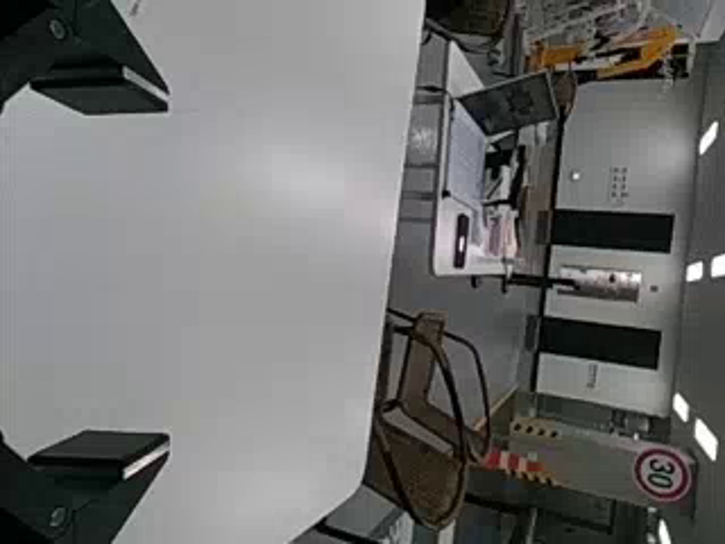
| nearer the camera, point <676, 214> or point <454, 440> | Point <454, 440>. |
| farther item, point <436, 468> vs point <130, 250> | Point <436, 468>. |
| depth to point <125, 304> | 0.33 m. |
